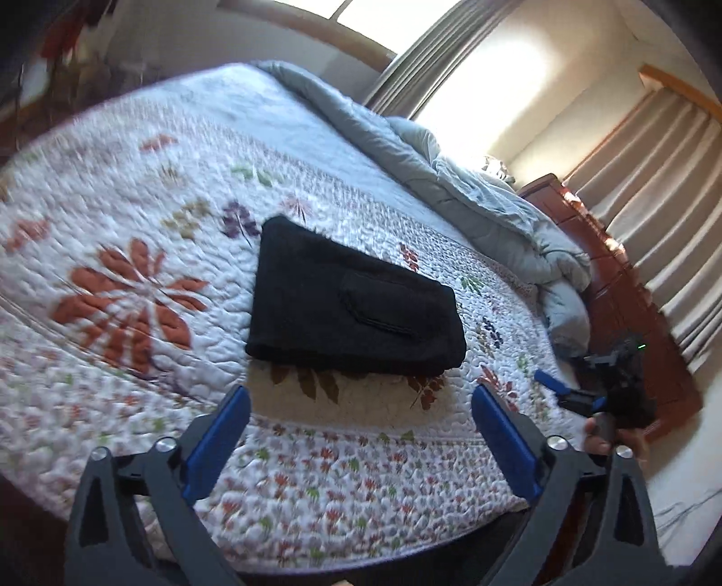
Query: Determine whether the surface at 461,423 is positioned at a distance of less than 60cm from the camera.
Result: yes
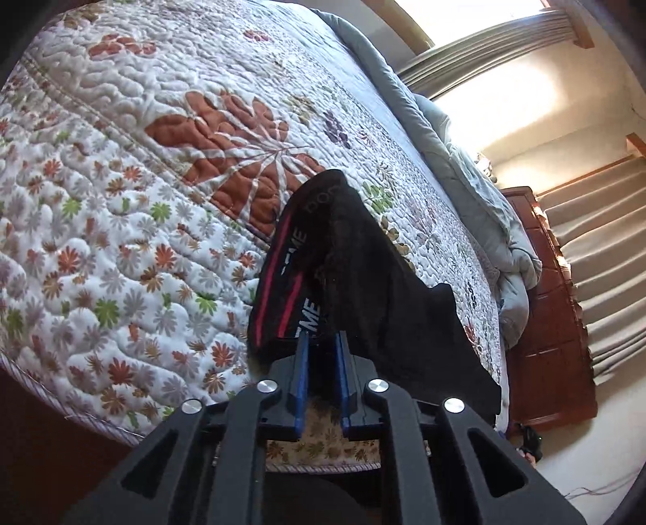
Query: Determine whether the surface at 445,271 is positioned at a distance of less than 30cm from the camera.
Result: no
